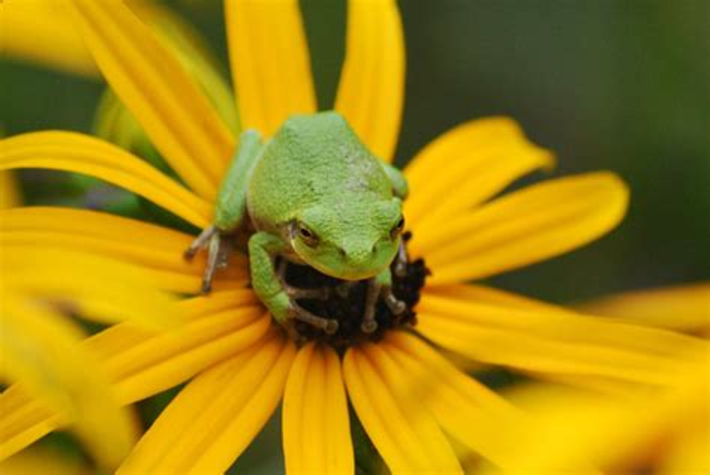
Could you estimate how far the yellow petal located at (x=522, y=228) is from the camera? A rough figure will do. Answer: 212 mm
